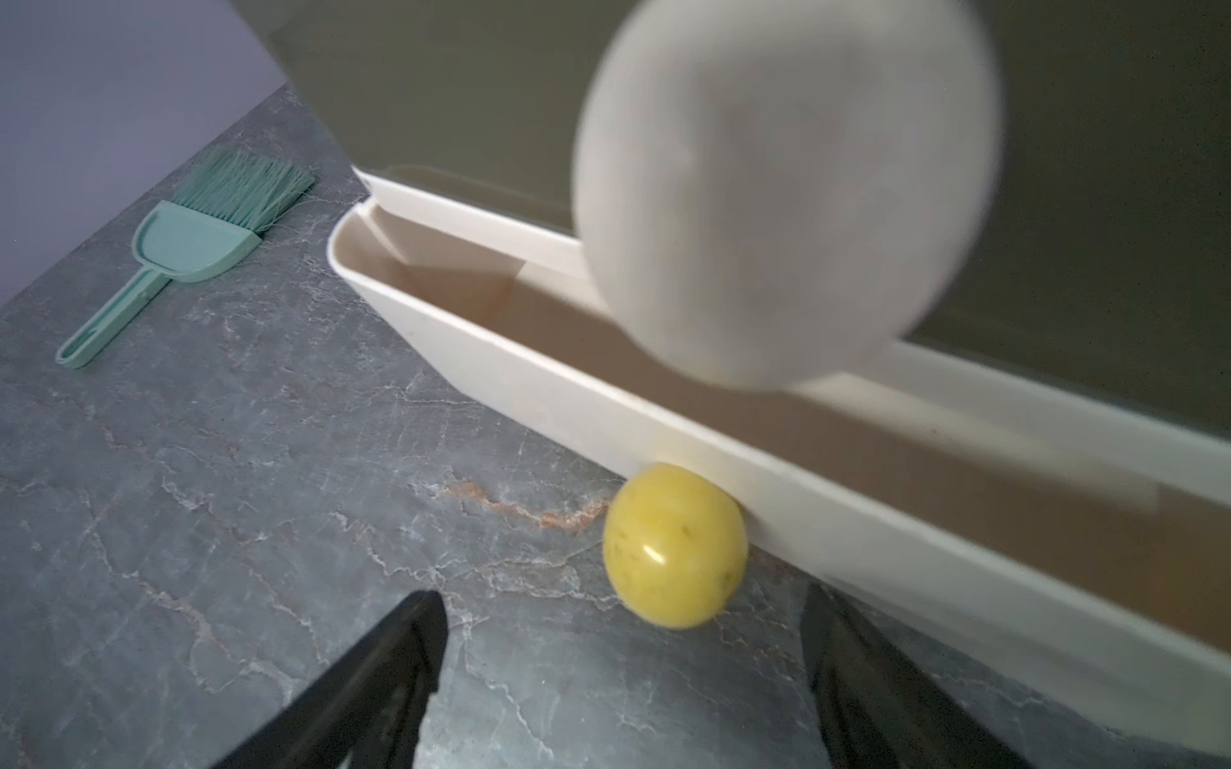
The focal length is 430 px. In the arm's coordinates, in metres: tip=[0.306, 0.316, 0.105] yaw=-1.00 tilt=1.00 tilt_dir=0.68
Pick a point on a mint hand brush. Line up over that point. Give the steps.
Mint hand brush: at (193, 246)
Where the gripper would land: (657, 632)
Error right in the image ≈ -0.347 m
Error up in the image ≈ 0.239 m
Image right, in the arm's axes = (cos(yaw), sin(yaw)) = (cos(-1.00), sin(-1.00)) = (0.540, -0.841)
Image up, in the arm's axes = (-sin(yaw), cos(yaw)) = (0.841, 0.540)
Move = error right × image right + error up × image up = -0.347 × (0.540, -0.841) + 0.239 × (0.841, 0.540) = (0.014, 0.421) m
Target = tip + move = (0.306, 0.316) + (0.014, 0.421) = (0.320, 0.737) m
Distance to move = √(0.014² + 0.421²) = 0.421 m
Lined up before the move (within 0.02 m)? 0.421 ≥ 0.02, so no
